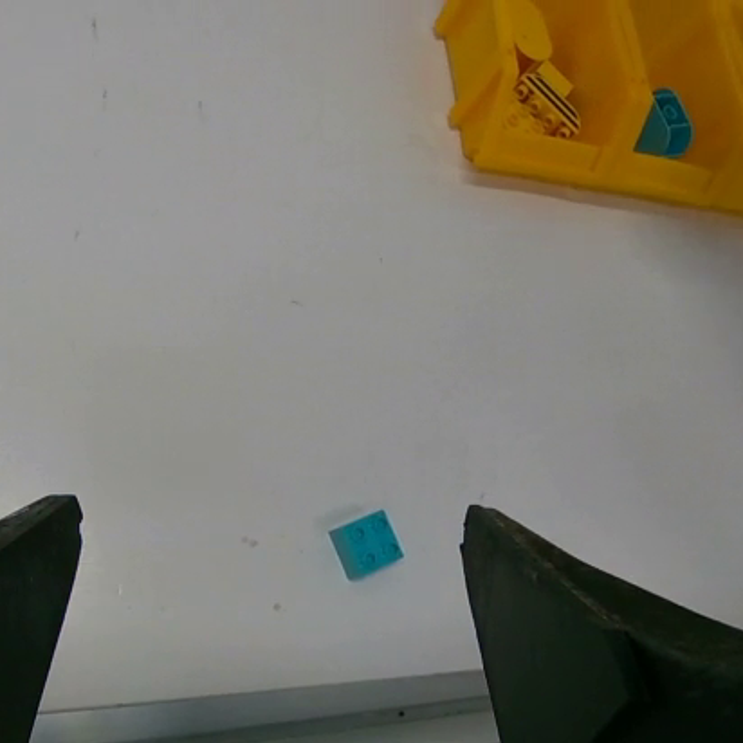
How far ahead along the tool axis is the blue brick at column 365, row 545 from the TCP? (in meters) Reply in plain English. I'd say 0.13 m.
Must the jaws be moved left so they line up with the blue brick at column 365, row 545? No.
